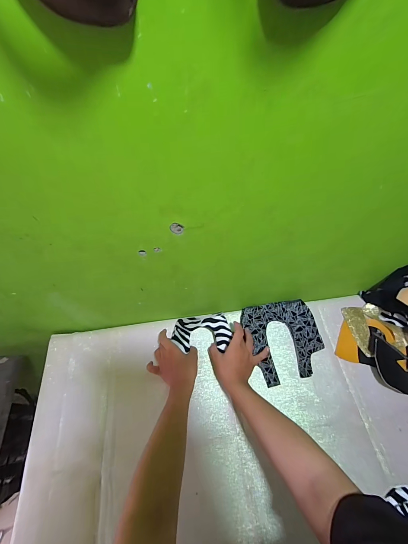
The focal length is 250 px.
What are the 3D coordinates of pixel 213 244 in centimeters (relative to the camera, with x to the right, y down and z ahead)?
(1.5, -4.3, 39.8)

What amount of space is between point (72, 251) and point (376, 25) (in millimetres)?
423

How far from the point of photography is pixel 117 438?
51.6cm

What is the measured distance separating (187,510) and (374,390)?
450 mm

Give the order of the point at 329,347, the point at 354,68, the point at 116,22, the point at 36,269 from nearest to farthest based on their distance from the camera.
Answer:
the point at 116,22, the point at 354,68, the point at 36,269, the point at 329,347

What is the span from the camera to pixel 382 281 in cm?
59.3

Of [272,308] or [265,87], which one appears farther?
[272,308]

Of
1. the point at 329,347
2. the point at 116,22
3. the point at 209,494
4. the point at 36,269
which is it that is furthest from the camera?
the point at 329,347

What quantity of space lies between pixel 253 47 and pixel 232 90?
3.2 centimetres

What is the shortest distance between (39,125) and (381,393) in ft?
2.42

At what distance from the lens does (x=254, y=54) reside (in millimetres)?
199

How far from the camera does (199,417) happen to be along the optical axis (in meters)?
0.53

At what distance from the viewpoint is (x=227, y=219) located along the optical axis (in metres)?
0.36

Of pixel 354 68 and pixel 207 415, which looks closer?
pixel 354 68

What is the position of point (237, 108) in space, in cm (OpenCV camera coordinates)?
(3.1, -15.3, 23.2)

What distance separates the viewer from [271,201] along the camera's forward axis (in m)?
0.34

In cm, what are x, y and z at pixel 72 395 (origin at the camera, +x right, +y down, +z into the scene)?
(-29.4, 27.5, 55.6)

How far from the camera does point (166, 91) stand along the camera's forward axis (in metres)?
0.21

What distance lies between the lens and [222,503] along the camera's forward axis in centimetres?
45.9

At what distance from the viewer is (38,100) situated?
20.9 centimetres

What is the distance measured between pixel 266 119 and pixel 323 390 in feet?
1.80

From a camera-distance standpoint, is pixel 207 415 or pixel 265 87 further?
pixel 207 415

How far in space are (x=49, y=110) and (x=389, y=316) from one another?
733 millimetres
